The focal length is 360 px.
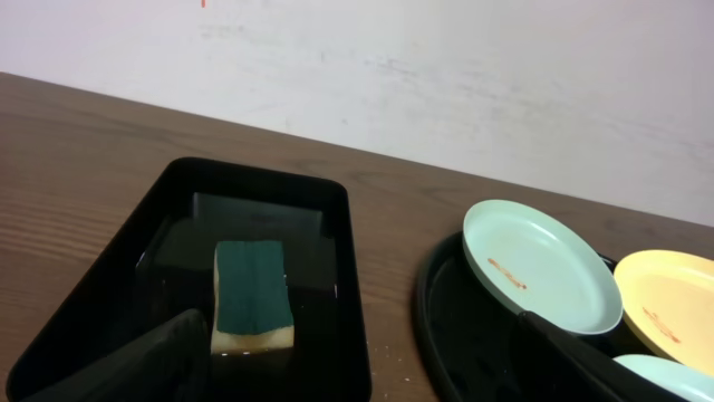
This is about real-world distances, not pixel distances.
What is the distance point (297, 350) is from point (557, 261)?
333 mm

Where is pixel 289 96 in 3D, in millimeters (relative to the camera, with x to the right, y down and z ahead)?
(-111, -167, 574)

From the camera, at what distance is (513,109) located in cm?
59.4

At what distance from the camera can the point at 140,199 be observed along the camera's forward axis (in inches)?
14.83

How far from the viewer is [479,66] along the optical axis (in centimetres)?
55.5

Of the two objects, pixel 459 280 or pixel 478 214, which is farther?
pixel 478 214

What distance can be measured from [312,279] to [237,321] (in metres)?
0.099

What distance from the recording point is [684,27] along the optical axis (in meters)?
0.533

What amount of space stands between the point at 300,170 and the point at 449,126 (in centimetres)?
26.3

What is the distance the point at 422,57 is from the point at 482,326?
0.395 metres

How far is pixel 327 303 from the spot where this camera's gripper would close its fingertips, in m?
0.231

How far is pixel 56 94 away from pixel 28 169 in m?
0.226

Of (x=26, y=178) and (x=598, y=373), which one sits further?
(x=26, y=178)

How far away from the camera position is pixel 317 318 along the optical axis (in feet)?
0.987

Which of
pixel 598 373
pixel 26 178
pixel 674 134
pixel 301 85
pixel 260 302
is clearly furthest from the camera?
pixel 674 134

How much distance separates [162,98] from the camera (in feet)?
1.877

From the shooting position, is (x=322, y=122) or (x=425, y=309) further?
(x=322, y=122)

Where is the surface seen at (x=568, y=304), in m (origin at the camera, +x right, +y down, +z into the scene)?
(0.222, 0.109, 0.383)

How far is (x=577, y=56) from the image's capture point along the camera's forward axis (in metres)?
0.550

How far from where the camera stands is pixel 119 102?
1.829 feet

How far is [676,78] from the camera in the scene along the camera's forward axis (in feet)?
1.878

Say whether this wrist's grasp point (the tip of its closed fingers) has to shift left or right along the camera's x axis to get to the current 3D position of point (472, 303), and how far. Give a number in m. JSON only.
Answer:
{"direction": "right", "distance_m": 0.114}

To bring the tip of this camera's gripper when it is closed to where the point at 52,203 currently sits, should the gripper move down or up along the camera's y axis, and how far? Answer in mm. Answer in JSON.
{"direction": "up", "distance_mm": 32}

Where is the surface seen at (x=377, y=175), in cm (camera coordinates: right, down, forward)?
(2.7, -4.0, 55.9)

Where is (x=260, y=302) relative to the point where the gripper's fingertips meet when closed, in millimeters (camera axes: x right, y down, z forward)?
(-71, 39, 168)

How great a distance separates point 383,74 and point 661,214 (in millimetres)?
637

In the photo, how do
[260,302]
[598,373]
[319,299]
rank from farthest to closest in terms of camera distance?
1. [319,299]
2. [260,302]
3. [598,373]
